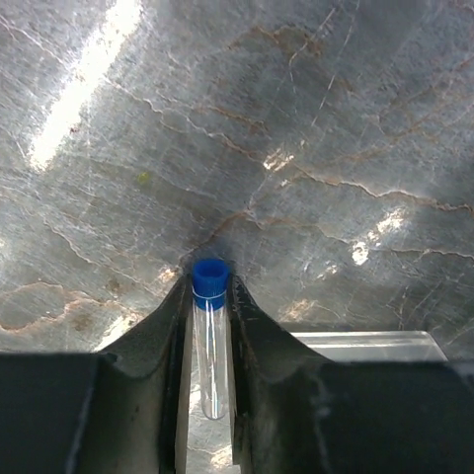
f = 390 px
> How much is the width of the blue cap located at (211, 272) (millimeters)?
12 mm
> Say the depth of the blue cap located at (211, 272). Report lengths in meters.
0.143 m
